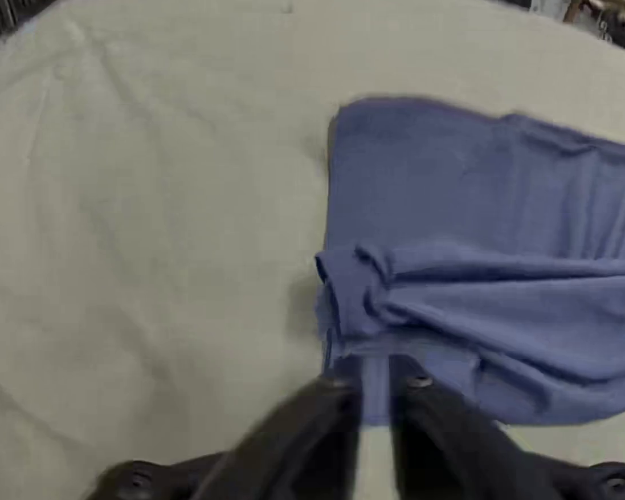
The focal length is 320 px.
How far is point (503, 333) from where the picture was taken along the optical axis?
14.9 centimetres

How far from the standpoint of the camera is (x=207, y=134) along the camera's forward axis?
24.9 centimetres

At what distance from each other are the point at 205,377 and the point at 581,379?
8.46 inches

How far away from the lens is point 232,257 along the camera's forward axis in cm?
19.9

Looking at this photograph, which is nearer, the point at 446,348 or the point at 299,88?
the point at 446,348

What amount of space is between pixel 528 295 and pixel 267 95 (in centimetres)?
27.1

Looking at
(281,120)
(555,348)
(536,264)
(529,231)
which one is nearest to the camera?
(555,348)

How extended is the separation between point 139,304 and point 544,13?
5.410 feet

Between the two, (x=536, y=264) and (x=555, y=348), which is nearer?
(x=555, y=348)

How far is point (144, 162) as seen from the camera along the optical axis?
233 mm

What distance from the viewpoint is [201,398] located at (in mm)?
160

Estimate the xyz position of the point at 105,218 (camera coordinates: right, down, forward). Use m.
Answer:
(-0.152, -0.019, 0.208)

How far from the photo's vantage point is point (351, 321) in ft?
0.56

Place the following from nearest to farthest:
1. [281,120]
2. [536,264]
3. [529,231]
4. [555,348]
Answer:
[555,348], [536,264], [529,231], [281,120]

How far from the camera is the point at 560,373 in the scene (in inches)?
5.49

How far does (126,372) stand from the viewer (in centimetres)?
16.3

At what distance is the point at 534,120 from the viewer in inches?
10.27

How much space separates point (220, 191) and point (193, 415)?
14.5 cm

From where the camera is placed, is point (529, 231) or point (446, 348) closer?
point (446, 348)

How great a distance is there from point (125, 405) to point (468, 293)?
208 mm

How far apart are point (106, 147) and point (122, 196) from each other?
0.215 ft

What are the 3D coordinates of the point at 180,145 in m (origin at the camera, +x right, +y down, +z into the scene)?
(-0.110, -0.081, 0.243)

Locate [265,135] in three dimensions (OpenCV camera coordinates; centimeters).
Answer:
(-4.0, -9.1, 25.1)
